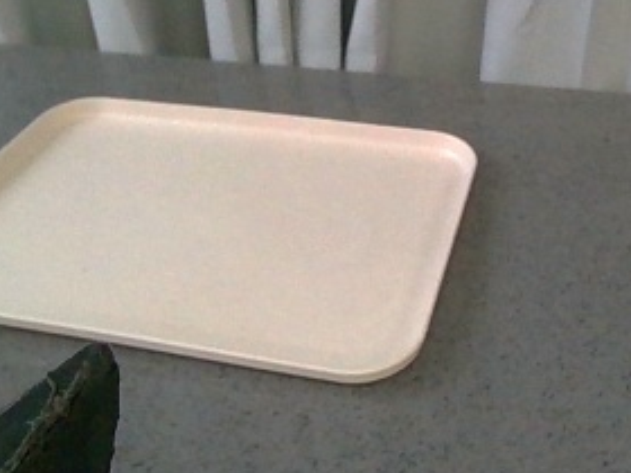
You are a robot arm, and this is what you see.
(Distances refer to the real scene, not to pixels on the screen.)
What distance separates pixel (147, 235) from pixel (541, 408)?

25.5 centimetres

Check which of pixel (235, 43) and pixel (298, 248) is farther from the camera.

pixel (235, 43)

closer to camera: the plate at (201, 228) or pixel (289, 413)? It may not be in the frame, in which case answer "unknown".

pixel (289, 413)

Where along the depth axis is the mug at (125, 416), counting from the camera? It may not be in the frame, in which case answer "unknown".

unknown

